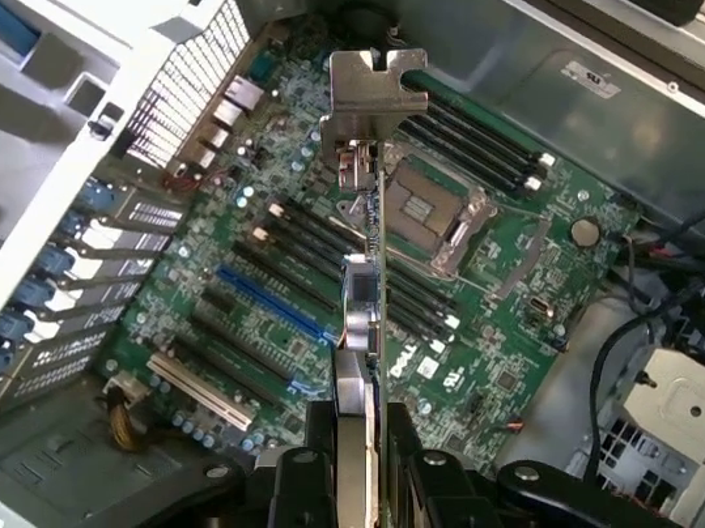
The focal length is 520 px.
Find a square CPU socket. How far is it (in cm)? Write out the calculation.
Position in the image: (420, 211)
Edge pixels: (399, 235), (434, 181)
Apparent span = √((434 - 399)² + (235 - 181)²) = 64 px
Physical span ≈ 4.8 cm
Depth = focal length · physical span / apparent span = 520 · 4.8 / 64 = 39.0 cm
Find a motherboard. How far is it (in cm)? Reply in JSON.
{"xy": [505, 234], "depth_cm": 37.6}
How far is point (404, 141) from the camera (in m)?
0.388
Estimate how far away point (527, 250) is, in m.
0.373
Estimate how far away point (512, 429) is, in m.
0.355
